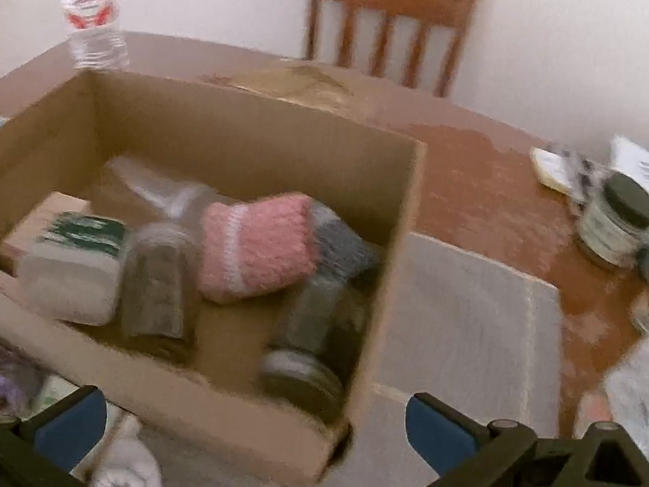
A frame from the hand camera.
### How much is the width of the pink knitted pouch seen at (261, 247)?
76 millimetres

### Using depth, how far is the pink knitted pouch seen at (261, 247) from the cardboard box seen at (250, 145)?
99 millimetres

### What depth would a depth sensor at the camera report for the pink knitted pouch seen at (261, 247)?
297 millimetres

